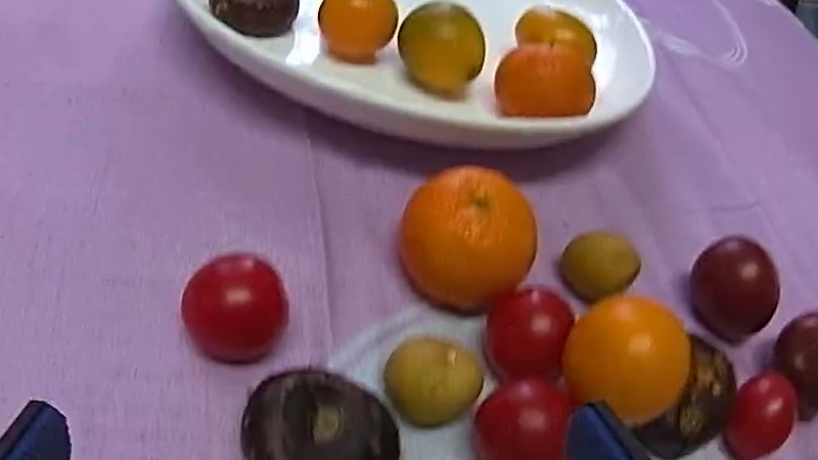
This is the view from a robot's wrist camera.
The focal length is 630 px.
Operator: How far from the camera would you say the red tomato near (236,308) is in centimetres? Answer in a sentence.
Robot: The distance from the camera to the red tomato near (236,308) is 17.1 cm.
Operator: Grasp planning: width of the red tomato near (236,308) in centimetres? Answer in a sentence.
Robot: The estimated width of the red tomato near (236,308) is 3.0 cm.
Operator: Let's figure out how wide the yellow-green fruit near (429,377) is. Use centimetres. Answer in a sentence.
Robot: The yellow-green fruit near (429,377) is roughly 2.7 cm across.
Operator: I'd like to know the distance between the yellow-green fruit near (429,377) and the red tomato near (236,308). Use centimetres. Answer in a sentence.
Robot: The distance separating the yellow-green fruit near (429,377) and the red tomato near (236,308) is roughly 5.6 cm.
